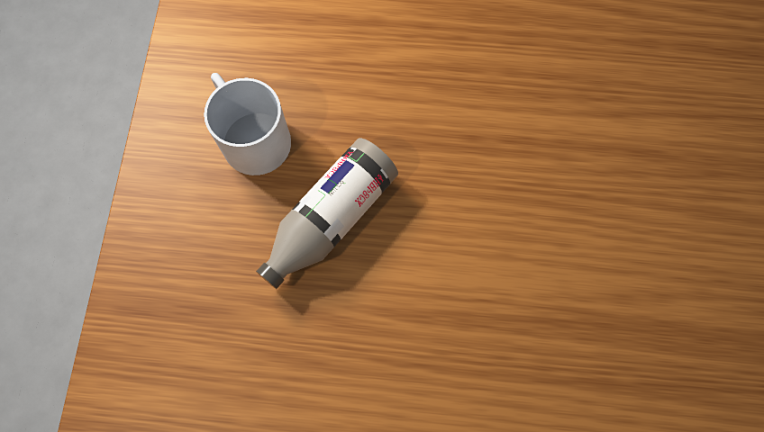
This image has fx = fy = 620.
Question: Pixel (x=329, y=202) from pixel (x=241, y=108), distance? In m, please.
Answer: 0.180 metres

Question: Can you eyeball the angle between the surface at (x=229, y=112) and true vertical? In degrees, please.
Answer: 0°

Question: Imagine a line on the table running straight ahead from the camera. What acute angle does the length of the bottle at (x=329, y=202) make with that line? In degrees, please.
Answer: 39°

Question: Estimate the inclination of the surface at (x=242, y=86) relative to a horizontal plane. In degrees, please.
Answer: 90°

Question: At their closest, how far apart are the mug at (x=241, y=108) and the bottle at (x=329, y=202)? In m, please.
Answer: 0.061 metres

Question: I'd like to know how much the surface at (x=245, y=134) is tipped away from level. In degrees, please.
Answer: 0°

